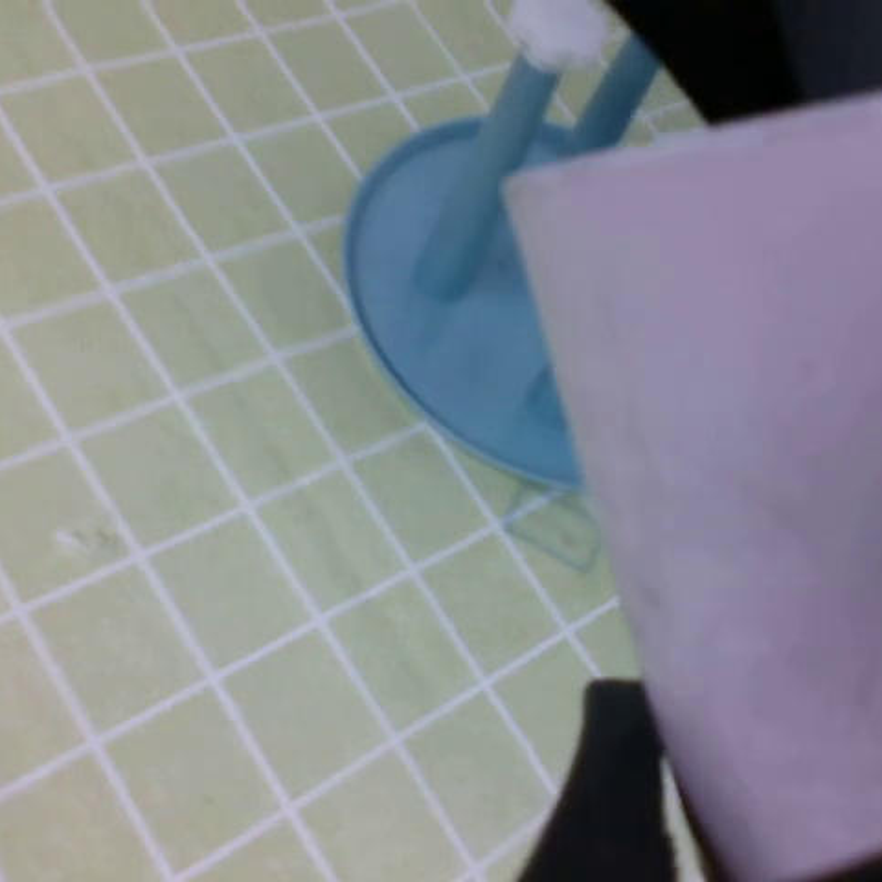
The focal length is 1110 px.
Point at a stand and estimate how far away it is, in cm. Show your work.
Position in the image: (438, 350)
Edge pixels: (448, 431), (519, 56)
Span in pixels = sqrt((519 - 448)**2 + (431 - 56)**2) = 382 px
Actual span ~ 14.4 cm
Distance = focal length * actual span / span in pixels = 1110 * 14.4 / 382 = 41.8 cm
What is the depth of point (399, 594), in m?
0.407
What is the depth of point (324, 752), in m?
0.372
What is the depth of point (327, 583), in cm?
39.9
